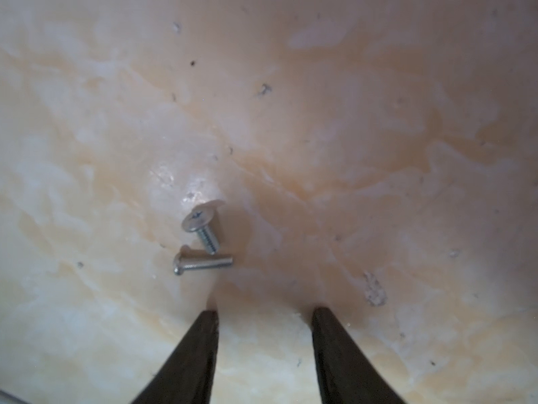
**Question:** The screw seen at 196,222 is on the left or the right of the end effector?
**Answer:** Left

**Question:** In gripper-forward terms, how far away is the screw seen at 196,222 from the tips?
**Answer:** 0.9 centimetres

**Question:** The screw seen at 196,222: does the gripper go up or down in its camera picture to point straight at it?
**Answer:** Up

